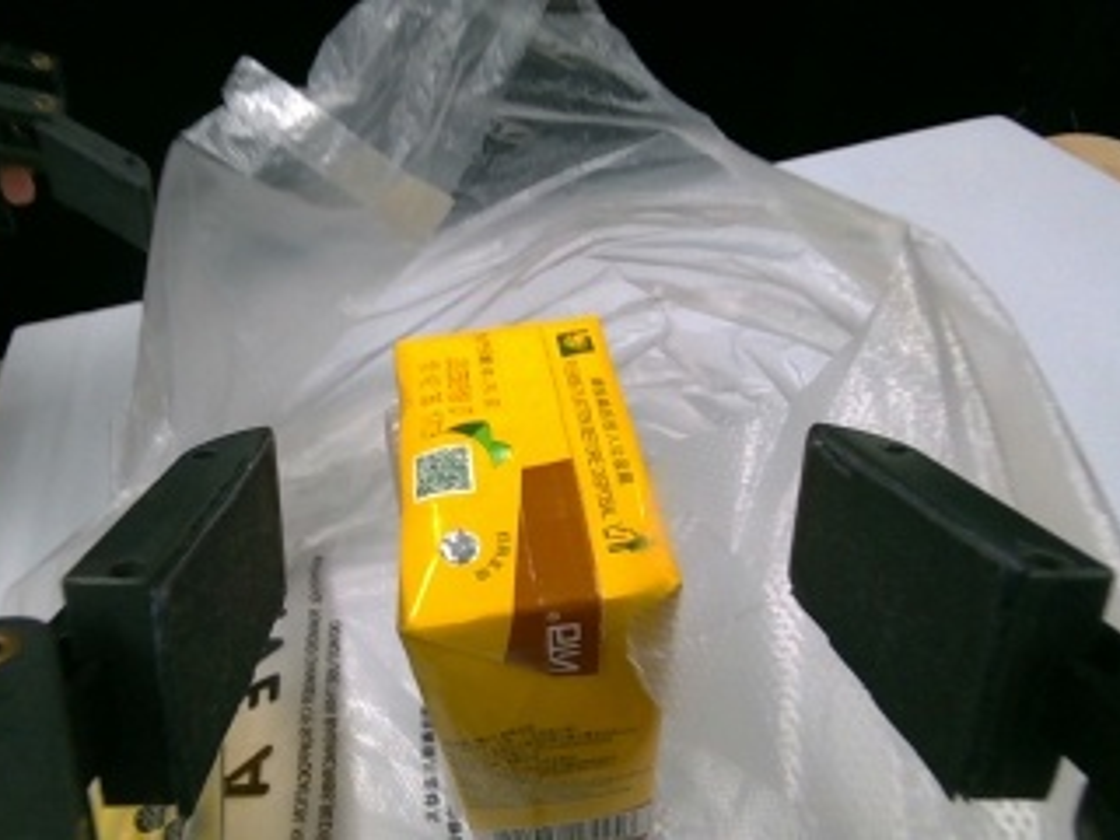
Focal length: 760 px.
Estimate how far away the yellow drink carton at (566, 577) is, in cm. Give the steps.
Real span ≈ 3.8 cm
Edges: (400, 580), (676, 576)
Span in pixels = √((676 - 400)² + (580 - 576)²) = 276 px
Distance from the camera = focal length · real span / span in pixels = 760 · 3.8 / 276 = 10.5 cm
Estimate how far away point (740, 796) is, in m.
0.180
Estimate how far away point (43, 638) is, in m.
0.062
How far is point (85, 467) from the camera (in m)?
0.287
